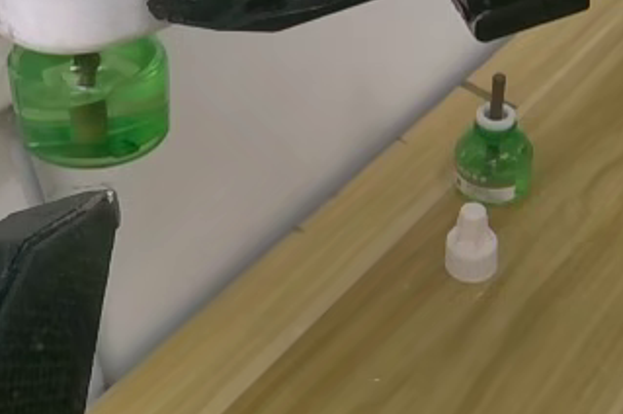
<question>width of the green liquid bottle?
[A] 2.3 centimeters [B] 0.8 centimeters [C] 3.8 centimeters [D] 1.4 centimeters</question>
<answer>C</answer>
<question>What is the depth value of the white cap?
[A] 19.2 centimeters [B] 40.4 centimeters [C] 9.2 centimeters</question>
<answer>B</answer>
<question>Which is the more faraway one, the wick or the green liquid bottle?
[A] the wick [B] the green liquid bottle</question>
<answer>A</answer>
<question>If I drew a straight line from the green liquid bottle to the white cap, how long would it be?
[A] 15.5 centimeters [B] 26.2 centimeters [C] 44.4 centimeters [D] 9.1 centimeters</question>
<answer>B</answer>
